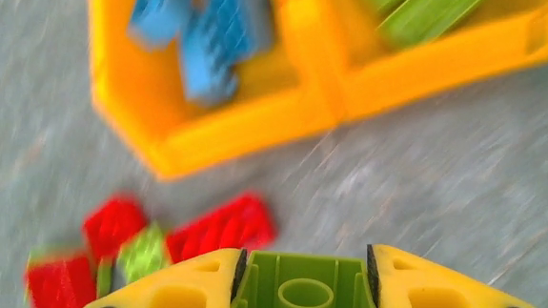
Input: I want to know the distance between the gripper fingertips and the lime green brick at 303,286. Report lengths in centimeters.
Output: ~1.1 centimeters
